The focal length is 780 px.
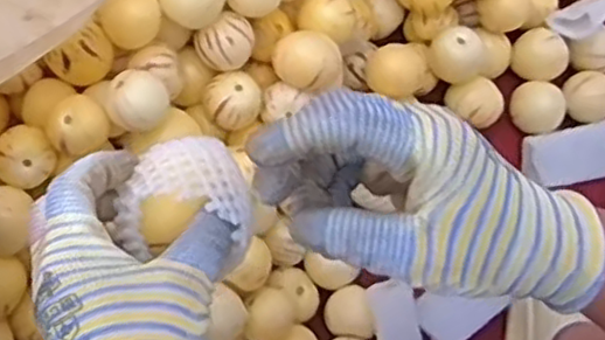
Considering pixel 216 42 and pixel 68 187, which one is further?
pixel 216 42

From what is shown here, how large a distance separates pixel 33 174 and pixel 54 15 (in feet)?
0.47

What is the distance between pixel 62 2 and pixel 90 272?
35.1 centimetres

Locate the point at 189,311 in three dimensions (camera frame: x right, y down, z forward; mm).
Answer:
(-49, 61, 339)

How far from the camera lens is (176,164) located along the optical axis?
0.38 metres

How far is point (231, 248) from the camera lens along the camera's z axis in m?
0.37

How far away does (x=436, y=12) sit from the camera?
0.85m

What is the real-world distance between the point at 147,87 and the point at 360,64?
289mm

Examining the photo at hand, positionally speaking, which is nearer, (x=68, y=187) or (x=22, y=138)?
(x=68, y=187)

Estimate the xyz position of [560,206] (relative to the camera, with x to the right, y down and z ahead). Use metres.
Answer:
(0.116, 0.016, 0.363)

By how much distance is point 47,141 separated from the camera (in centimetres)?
67.0

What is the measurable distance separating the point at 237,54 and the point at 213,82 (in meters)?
0.05

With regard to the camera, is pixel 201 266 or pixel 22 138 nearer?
pixel 201 266

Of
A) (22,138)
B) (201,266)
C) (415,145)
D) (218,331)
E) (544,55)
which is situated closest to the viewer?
(415,145)

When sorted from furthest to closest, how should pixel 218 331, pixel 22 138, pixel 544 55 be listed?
pixel 544 55
pixel 218 331
pixel 22 138

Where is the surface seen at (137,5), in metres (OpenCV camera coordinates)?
(-0.150, -0.149, 0.688)

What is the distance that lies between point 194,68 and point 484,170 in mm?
475

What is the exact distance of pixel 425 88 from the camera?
2.871 ft

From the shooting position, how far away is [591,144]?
89.8 cm

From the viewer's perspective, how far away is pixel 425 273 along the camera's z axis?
0.33 m

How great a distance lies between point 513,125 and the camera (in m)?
0.91

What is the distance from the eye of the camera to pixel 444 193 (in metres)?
0.33

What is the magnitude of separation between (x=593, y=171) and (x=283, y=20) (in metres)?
0.40
